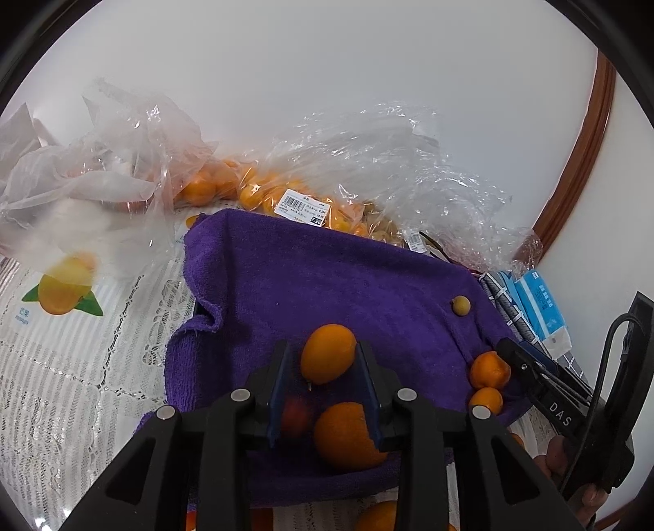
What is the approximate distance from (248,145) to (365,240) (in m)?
0.21

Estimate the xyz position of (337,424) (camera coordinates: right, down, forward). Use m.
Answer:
(0.007, 0.068, 0.107)

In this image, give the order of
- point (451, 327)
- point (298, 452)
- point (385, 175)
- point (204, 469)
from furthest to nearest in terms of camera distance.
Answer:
point (385, 175) → point (451, 327) → point (298, 452) → point (204, 469)

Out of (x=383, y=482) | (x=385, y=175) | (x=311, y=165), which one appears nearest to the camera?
(x=383, y=482)

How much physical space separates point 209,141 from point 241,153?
2.07 inches

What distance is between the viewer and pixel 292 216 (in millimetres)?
279

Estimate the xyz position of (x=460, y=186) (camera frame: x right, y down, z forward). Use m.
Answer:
(0.239, -0.170, 0.367)

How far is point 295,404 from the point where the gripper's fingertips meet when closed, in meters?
0.04

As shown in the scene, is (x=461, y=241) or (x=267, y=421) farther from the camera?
(x=461, y=241)

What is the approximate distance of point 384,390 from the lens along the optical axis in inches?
3.13

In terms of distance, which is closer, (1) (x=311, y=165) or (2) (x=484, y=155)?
(1) (x=311, y=165)

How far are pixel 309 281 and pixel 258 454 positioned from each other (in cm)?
15.1

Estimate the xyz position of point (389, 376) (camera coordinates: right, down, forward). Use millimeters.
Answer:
(26, 35, 89)

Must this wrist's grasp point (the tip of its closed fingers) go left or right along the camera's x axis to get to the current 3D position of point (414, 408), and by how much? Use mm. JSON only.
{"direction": "right", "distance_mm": 29}

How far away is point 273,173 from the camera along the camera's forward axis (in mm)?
289

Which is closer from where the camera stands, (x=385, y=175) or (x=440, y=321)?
(x=440, y=321)

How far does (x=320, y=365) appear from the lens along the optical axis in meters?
0.14

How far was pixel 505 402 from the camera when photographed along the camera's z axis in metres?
0.18

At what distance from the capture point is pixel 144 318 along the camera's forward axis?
0.456 feet

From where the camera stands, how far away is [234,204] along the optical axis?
0.28m

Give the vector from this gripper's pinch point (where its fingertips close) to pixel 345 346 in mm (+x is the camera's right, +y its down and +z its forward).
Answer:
(14, 3, 17)

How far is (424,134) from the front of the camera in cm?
33.5

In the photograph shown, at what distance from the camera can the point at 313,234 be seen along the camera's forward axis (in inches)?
9.19

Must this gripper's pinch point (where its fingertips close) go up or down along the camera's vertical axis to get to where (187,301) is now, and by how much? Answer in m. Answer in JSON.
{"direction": "up", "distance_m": 0.022}

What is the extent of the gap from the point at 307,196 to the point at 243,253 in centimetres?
12.9

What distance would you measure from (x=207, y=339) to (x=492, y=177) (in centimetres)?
55.7

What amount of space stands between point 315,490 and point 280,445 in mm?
41
